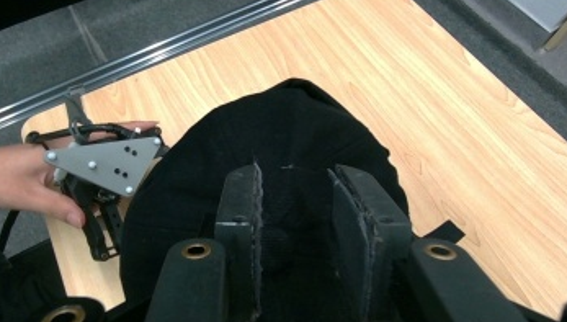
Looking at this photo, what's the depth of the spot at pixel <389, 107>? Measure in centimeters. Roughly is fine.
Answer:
Looks like 48 centimeters.
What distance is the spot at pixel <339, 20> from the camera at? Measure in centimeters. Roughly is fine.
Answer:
It's roughly 55 centimeters from the lens.
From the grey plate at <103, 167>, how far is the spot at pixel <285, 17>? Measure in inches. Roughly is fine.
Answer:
roughly 15 inches
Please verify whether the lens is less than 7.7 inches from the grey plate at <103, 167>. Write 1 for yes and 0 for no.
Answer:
0
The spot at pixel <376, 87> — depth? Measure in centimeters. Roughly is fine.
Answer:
It's about 49 centimeters away.
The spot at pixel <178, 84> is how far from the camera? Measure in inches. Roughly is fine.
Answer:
I'd estimate 19 inches.
